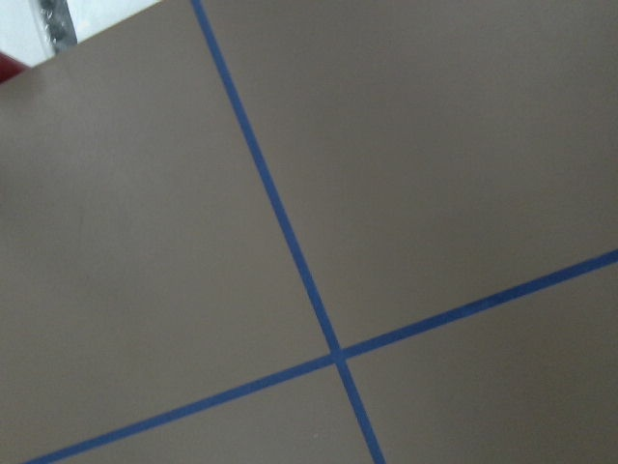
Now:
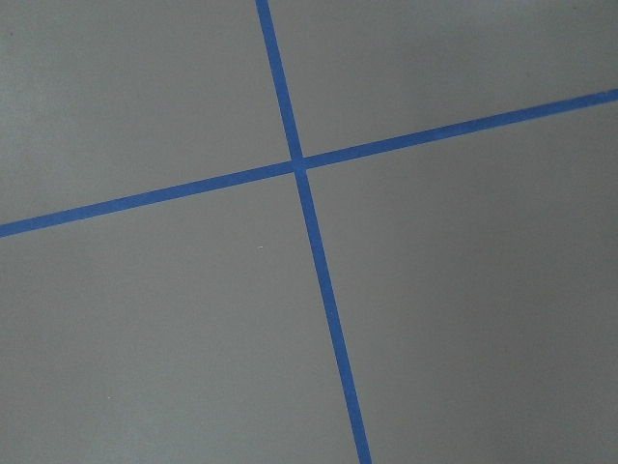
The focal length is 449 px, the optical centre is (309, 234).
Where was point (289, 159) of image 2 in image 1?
[328, 352]
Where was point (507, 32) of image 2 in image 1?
[517, 202]
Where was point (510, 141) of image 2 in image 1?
[539, 308]
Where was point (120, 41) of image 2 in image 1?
[173, 268]
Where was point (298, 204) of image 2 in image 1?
[344, 392]
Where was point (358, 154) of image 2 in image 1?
[391, 339]
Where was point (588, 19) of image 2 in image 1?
[601, 174]
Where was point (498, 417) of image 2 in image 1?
out of view
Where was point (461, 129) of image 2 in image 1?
[486, 302]
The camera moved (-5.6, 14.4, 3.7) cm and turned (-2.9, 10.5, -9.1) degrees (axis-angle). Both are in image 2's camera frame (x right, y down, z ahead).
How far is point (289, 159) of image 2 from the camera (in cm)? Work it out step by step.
In image 1: (328, 352)
Lens distortion: small
Without the rotation = (328, 352) rotated by (2.9, -10.5, 9.1) degrees = (229, 324)
Disparity in y = 324 - 159 = 165 px
Pixels from centre = 324 - 234 = 90 px
Depth = (focal length · move down - pixels from centre · move ahead) / disparity = (449 · 14.4 - 90 · 3.7) / 165 = (6465.6 - 333) / 165 = 6132.6 / 165 = 37.2 cm
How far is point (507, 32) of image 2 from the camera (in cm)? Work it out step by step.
In image 1: (517, 202)
Lens distortion: small
Without the rotation = (517, 202) rotated by (2.9, -10.5, 9.1) degrees = (429, 207)
Disparity in y = 207 - 32 = 175 px
Pixels from centre = 207 - 234 = -27 px
Depth = (focal length · move down - pixels from centre · move ahead) / disparity = (449 · 14.4 - (-27) · 3.7) / 175 = (6465.6 - (-99.9)) / 175 = 6565.5 / 175 = 37.5 cm
